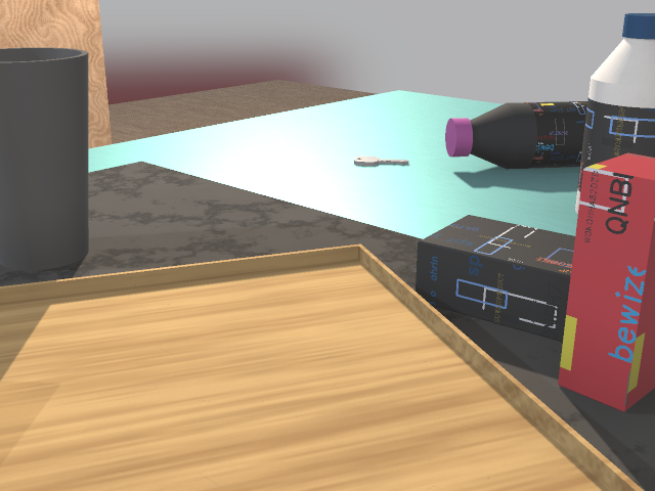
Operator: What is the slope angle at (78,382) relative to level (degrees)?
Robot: 0
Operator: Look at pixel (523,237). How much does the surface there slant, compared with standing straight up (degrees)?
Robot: 90
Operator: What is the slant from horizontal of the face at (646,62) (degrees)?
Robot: 55
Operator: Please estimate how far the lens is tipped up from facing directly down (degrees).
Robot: 70
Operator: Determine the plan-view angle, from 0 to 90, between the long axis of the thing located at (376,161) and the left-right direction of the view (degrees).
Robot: 6
